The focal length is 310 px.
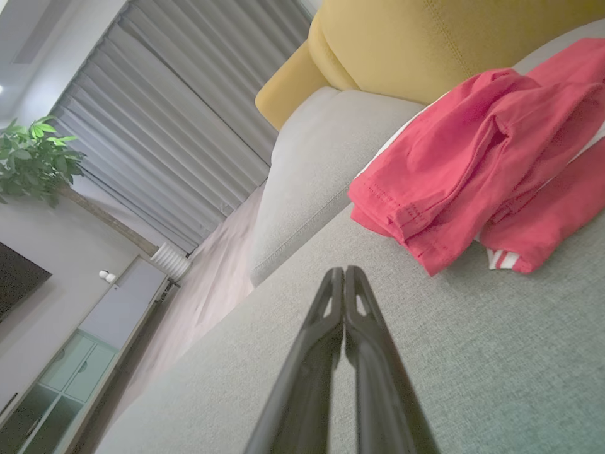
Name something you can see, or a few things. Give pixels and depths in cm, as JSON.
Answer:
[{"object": "garment", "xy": [505, 158], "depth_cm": 16.3}, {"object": "plant", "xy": [33, 160], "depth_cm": 307.0}]

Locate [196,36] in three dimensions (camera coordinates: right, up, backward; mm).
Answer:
(-1073, 1944, -3443)

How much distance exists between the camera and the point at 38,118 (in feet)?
12.182

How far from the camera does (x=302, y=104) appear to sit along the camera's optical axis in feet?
8.472

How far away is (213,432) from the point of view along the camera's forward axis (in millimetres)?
285

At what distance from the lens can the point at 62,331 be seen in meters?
2.542

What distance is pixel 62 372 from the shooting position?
1.979 metres

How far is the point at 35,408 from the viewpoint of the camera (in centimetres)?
180.8

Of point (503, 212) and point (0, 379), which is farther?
point (0, 379)

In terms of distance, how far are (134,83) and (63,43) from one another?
0.712m

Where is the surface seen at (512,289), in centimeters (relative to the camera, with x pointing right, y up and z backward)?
(12.1, -3.6, -16.3)

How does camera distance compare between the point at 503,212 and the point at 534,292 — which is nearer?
the point at 534,292

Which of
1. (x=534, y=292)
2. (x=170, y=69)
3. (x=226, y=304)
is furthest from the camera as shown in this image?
(x=170, y=69)

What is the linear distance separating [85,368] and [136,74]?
2.936 meters

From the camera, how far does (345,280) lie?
0.095 metres

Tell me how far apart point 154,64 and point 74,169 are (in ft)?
4.395

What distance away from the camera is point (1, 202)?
292.1 cm

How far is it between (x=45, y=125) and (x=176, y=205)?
143.4 centimetres
